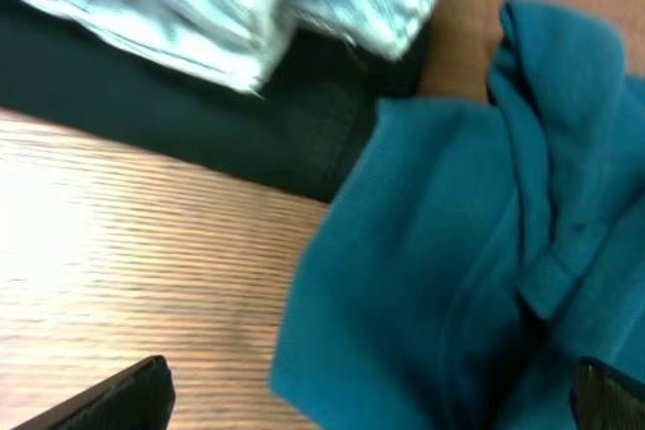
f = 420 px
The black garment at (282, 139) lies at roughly 137 mm from the camera.
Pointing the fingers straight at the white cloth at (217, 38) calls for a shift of 36 mm to the left and 70 mm up.
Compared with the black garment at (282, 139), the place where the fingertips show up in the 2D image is lower.
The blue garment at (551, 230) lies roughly 95 mm from the fingertips.
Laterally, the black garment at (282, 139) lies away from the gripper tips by 30 mm to the left.
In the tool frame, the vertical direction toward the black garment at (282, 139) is up.
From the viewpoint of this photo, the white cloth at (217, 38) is 97 mm away.
